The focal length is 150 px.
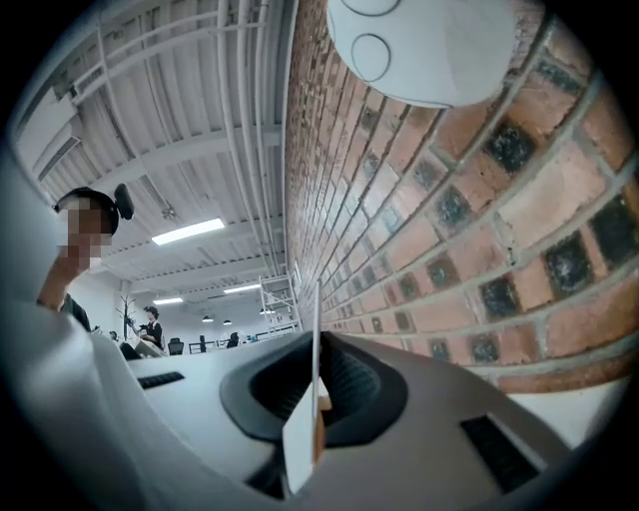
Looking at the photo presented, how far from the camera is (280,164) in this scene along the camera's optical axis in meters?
1.887

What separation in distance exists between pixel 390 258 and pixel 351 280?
0.200 meters

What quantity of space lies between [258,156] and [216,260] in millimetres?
3381

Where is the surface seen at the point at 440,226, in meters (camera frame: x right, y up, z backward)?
(0.166, 0.040, -0.171)

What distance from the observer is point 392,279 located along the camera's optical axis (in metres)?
0.286

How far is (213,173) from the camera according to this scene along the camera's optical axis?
1.726 metres

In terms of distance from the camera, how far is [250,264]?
4.045 metres

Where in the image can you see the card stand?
(311,398)

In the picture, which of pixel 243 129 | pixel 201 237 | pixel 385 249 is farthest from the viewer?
pixel 201 237

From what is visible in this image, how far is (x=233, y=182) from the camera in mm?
1978

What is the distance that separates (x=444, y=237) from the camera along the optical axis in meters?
0.168

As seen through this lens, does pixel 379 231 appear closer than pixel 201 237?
Yes

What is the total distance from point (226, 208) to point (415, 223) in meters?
2.894

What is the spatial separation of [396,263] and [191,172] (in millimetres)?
2575

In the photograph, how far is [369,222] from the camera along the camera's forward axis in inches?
12.84

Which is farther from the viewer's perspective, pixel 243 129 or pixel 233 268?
pixel 233 268

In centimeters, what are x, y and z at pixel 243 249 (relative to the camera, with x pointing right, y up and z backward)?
(-190.7, 15.5, -360.1)

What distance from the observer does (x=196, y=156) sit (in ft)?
4.028
